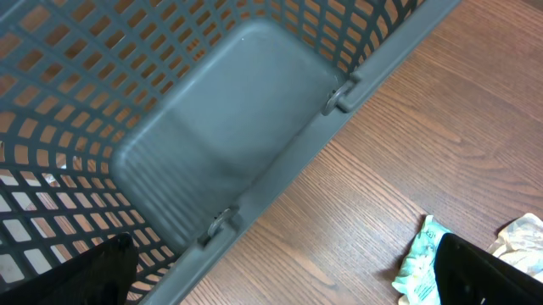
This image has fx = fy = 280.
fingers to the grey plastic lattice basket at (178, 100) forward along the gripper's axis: 37 centimetres
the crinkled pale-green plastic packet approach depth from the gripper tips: 17 centimetres
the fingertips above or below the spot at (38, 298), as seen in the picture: Above
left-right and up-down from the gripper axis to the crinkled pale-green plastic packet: Right 18 centimetres; down 23 centimetres
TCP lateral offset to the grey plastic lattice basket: Left 15 centimetres
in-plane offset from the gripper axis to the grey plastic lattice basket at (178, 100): Left 15 centimetres; down 5 centimetres
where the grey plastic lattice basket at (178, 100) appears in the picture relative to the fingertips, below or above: Above
